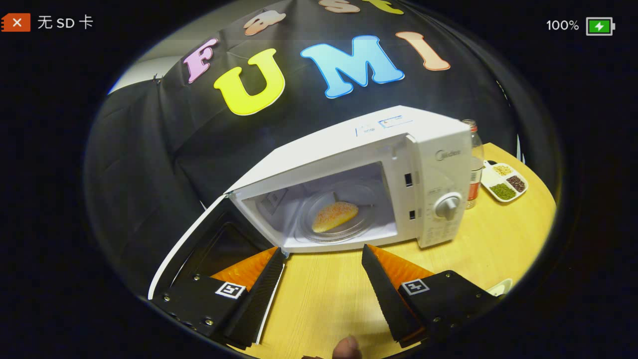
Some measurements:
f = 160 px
Question: Compute the depth of the food located at (334,216) in camera coordinates.
Answer: 0.388 m

Question: Depth reading at point (437,90)?
Answer: 0.424 m

Question: Which of these is closer to the viewer: point (390,218) or point (379,130)?
Answer: point (379,130)

